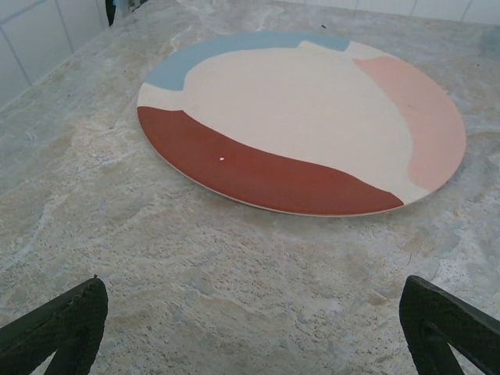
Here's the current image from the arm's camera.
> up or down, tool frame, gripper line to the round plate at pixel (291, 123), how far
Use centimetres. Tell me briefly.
1.2 centimeters up in the tool frame.
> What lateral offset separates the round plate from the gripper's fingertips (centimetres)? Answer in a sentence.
It comes to 2.9 centimeters right.
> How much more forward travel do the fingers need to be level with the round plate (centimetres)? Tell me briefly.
15.5 centimeters in the pointing direction.
